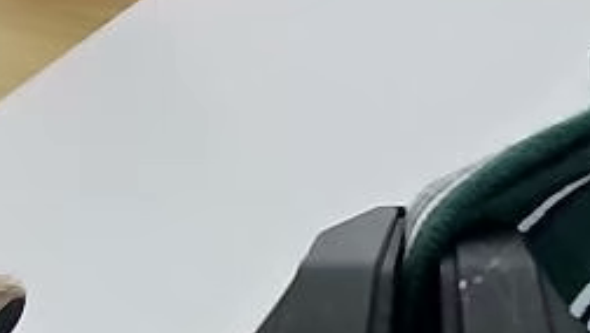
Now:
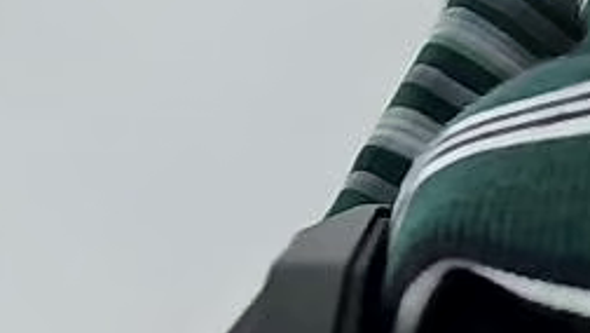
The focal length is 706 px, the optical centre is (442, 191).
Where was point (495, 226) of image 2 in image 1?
moved
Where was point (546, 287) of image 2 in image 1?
moved
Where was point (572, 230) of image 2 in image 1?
moved
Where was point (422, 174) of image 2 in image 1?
moved
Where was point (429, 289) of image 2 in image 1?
moved
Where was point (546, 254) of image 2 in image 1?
moved
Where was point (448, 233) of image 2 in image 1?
on the gripper
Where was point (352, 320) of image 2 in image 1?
on the gripper
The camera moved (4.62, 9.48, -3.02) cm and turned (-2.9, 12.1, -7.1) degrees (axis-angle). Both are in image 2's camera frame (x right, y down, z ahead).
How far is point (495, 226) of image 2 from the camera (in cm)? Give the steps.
In image 1: it moved, so can't triangulate
Estimated depth ≈ 6.5 cm
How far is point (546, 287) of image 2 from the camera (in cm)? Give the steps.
In image 1: it moved, so can't triangulate
Estimated depth ≈ 6.3 cm
